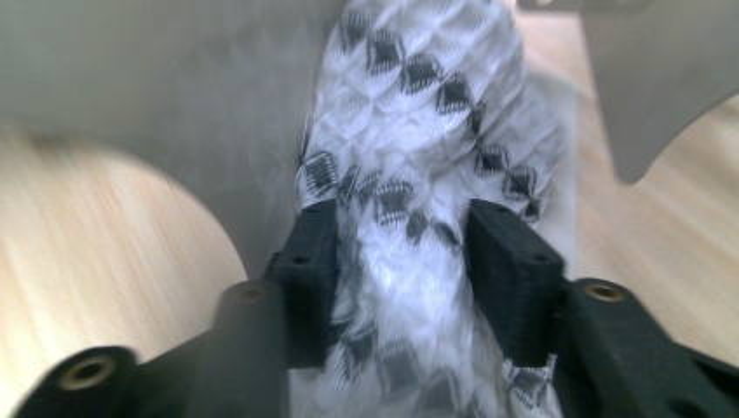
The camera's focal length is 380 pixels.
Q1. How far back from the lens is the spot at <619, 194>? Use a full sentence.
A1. Measured from the camera, the spot at <619, 194> is 13.1 centimeters away.

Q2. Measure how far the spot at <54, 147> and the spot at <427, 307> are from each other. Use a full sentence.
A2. distance from the spot at <54, 147> to the spot at <427, 307> is roughly 16.2 centimeters

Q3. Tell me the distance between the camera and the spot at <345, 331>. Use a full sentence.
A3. Relative to the camera, the spot at <345, 331> sits at a depth of 8.1 centimeters.

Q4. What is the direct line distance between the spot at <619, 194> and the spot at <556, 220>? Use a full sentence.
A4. The direct distance between the spot at <619, 194> and the spot at <556, 220> works out to 2.8 centimeters.

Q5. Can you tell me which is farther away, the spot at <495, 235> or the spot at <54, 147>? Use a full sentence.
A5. Measured from the camera, the farther of the spot at <495, 235> and the spot at <54, 147> is the spot at <54, 147>.

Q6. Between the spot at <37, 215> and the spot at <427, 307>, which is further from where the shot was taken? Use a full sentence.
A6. From the camera's viewpoint, the farther of the spot at <427, 307> and the spot at <37, 215> is the spot at <37, 215>.

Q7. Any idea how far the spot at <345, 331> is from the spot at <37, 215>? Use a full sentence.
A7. Measured point to point, the spot at <345, 331> and the spot at <37, 215> are 13.2 centimeters apart.

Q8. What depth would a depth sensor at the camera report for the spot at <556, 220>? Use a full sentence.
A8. The spot at <556, 220> appears at a camera distance of 12.5 centimeters.

